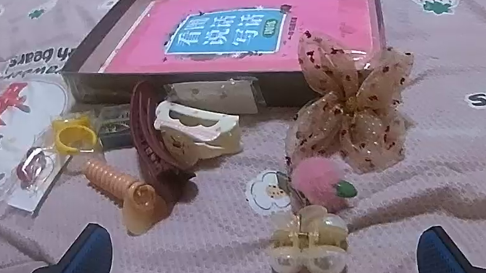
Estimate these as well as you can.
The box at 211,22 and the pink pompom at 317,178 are 26.9 cm apart.
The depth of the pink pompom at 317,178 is 22.1 cm.
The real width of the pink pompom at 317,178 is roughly 3.9 cm.
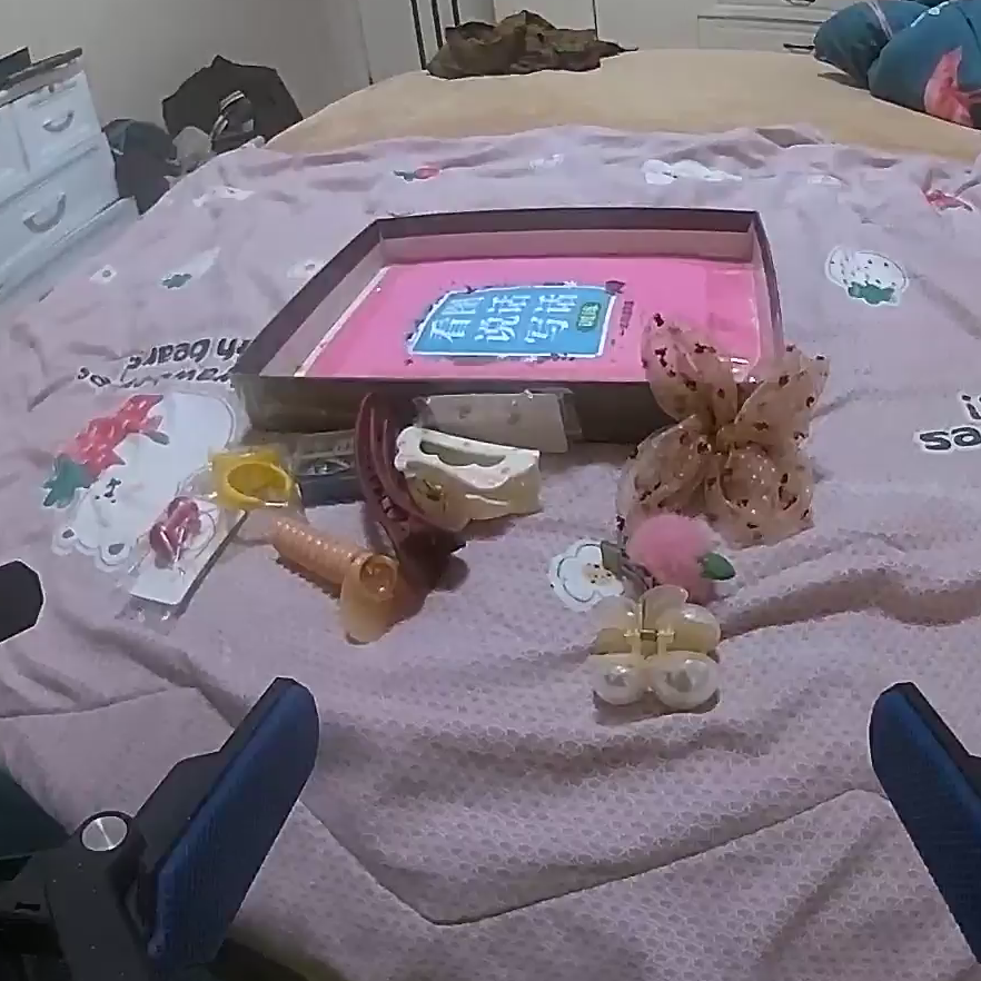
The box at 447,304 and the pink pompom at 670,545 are 29.2 cm apart.
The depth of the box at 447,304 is 45.9 cm.
